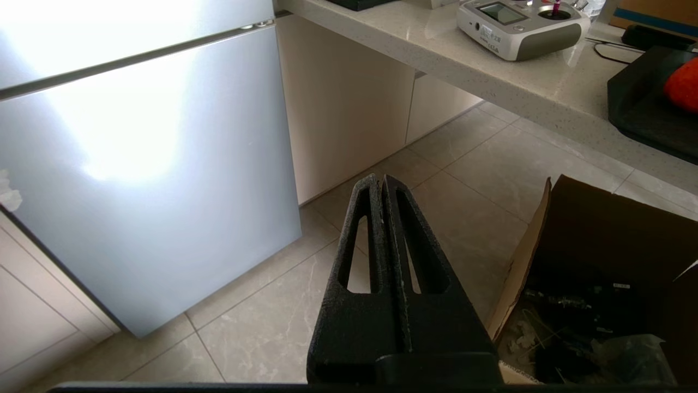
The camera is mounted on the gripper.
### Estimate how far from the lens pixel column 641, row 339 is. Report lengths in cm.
~78.6cm.

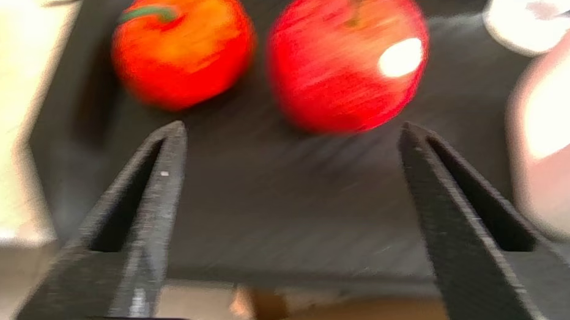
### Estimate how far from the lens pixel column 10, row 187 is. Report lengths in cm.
~25.3cm.

